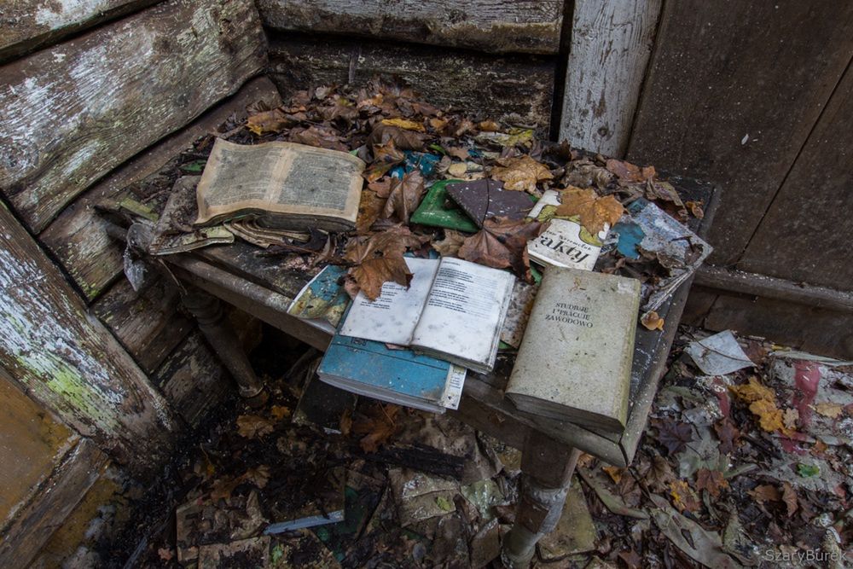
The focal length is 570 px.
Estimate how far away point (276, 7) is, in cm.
129.9
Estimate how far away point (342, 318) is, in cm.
87.5
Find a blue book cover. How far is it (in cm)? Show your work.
Pixel: (391, 374)
Opposite edges: (324, 357), (461, 391)
Size in pixels = √((461 - 324)² + (391 - 357)²) = 141 px
Real size ≈ 19.8 cm
Depth = focal length × real size / size in pixels = 570 × 19.8 / 141 = 80.0 cm
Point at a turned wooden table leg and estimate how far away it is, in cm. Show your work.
Pixel: (224, 343)
Opposite edges: (193, 291), (261, 403)
Size in pixels = √((261 - 193)² + (403 - 291)²) = 131 px
Real size ≈ 30.7 cm
Depth = focal length × real size / size in pixels = 570 × 30.7 / 131 = 133.6 cm
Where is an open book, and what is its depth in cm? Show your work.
Pixel: (439, 311)
Opposite edges: (345, 318), (506, 308)
Size in pixels = √((506 - 345)² + (318 - 308)²) = 161 px
Real size ≈ 23.6 cm
Depth = focal length × real size / size in pixels = 570 × 23.6 / 161 = 83.6 cm
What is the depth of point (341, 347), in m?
0.84
